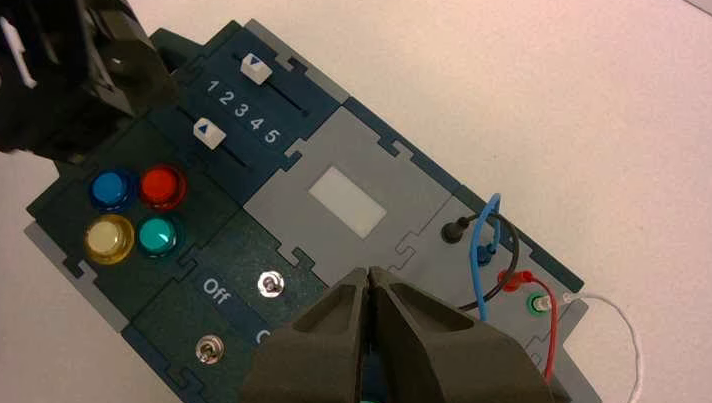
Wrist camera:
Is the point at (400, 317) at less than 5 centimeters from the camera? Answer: no
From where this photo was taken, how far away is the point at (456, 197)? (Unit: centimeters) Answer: 28.5 centimeters
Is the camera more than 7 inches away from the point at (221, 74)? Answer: yes
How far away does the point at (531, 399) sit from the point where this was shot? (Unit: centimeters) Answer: 7.1 centimeters
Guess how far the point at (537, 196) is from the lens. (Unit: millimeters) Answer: 359 millimeters
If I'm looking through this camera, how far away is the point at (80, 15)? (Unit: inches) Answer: 6.0 inches
